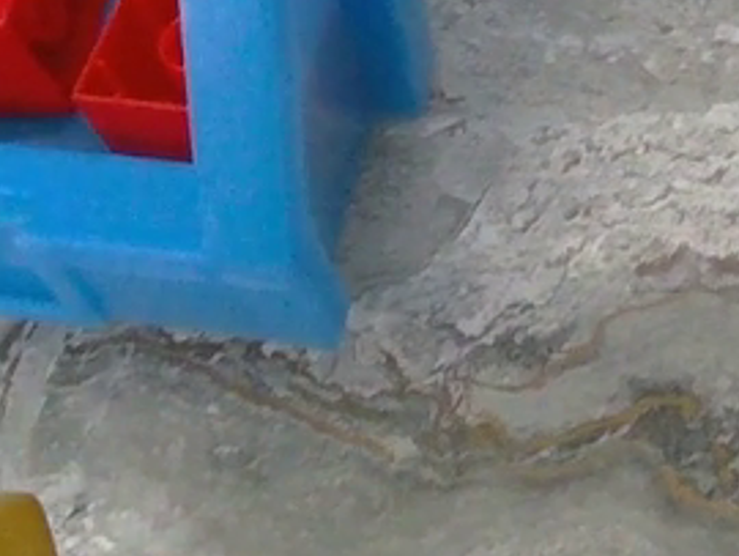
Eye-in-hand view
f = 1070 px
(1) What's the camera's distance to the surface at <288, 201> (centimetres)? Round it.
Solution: 15
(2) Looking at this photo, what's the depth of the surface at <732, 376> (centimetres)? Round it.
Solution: 19
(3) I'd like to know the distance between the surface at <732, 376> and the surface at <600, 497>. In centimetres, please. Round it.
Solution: 3
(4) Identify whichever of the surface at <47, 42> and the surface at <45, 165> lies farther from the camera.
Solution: surface at <47, 42>
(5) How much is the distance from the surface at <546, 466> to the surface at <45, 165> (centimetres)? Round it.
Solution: 9
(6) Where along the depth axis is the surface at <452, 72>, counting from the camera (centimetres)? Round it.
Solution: 23
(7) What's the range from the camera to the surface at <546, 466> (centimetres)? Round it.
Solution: 19
